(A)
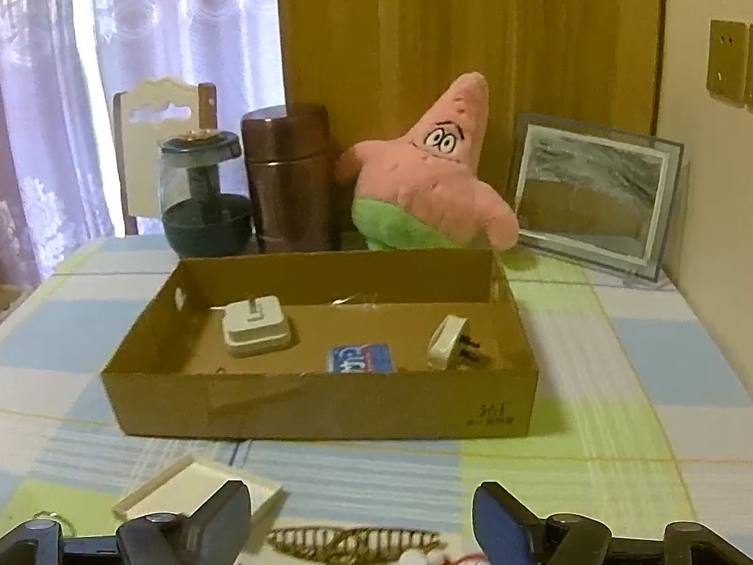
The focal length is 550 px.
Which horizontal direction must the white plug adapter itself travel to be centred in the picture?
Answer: right
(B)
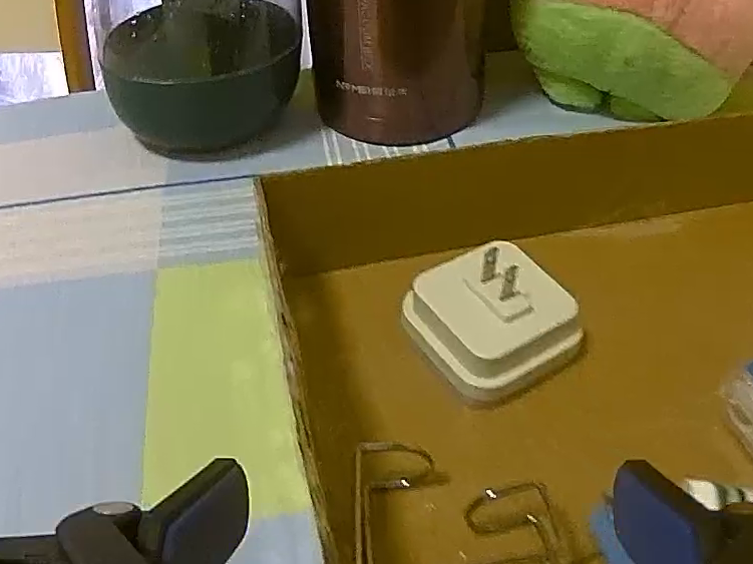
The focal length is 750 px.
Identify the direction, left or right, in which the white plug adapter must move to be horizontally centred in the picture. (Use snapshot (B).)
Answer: left
